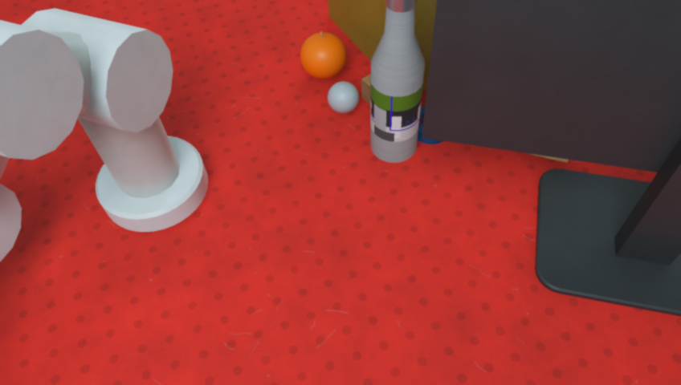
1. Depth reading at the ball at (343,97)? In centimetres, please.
73.4 cm
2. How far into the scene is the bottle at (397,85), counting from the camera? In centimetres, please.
60.5 cm
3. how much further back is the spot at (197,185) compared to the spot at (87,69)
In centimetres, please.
17.9 cm
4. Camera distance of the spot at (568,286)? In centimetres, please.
58.6 cm
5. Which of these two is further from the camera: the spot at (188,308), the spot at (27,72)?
The spot at (188,308)
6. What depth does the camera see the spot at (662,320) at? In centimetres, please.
57.0 cm
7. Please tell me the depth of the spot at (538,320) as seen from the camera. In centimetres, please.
57.6 cm
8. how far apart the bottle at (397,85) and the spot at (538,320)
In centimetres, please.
29.0 cm
